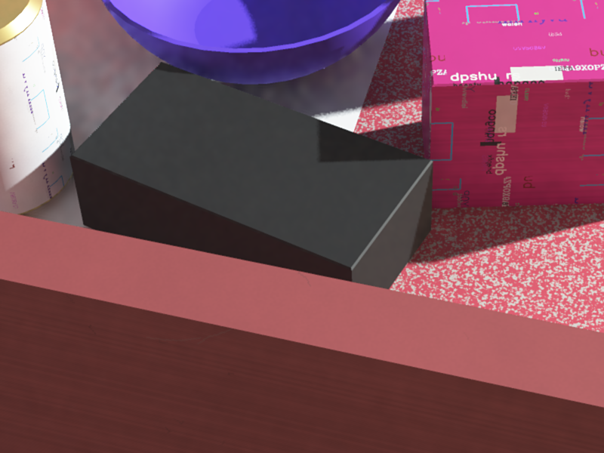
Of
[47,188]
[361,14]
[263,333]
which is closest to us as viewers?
[263,333]

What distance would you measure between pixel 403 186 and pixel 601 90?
0.320 ft

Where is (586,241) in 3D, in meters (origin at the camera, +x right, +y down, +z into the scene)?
(0.133, 0.007, 0.731)

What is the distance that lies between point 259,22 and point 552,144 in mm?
201

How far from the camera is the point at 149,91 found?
0.745 metres

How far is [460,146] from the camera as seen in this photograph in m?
0.719

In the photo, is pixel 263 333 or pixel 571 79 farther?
pixel 571 79

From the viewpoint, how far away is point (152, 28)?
0.828m

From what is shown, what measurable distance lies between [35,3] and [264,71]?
0.124m

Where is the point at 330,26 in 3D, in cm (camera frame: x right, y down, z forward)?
(1.5, -10.7, 83.9)

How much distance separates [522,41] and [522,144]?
0.047m

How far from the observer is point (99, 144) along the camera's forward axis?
2.365 ft

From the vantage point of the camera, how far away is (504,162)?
0.727 meters

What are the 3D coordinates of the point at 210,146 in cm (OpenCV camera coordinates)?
(-4.2, -3.7, 71.7)

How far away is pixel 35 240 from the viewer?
367 millimetres

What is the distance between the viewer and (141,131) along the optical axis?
0.726m

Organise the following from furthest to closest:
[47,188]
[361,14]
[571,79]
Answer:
[361,14], [47,188], [571,79]

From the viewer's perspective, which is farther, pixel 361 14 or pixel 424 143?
pixel 361 14

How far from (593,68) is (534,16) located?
43 mm

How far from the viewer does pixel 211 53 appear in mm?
751

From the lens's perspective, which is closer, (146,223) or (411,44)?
(146,223)

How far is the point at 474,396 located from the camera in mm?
338

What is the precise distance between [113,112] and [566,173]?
0.214 m
